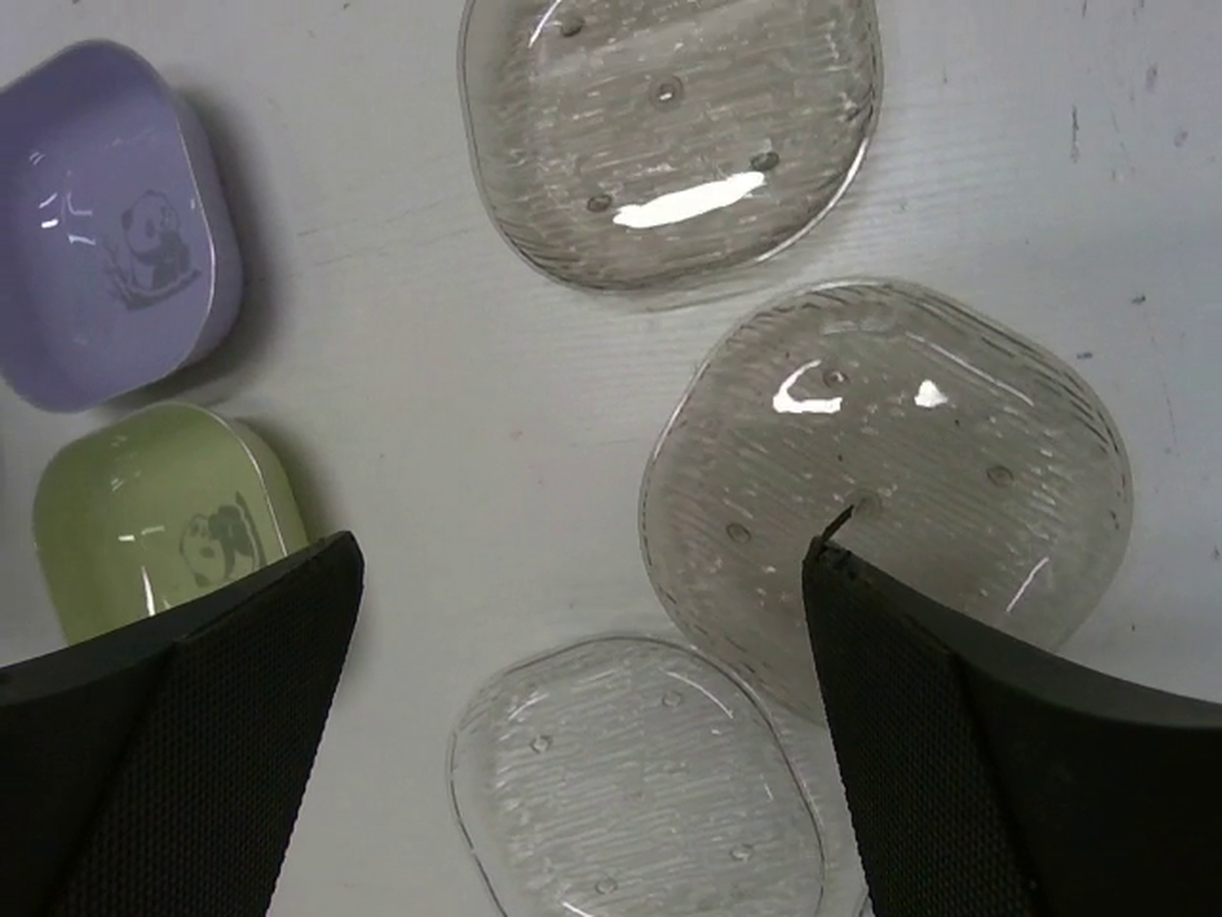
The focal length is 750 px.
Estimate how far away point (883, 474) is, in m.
0.259
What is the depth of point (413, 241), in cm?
30.8
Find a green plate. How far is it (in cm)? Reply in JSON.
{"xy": [167, 505], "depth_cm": 36.7}
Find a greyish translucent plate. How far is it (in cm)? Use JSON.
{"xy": [875, 396], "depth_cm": 25.8}
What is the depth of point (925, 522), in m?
0.257
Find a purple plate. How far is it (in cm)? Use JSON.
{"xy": [121, 268], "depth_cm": 35.6}
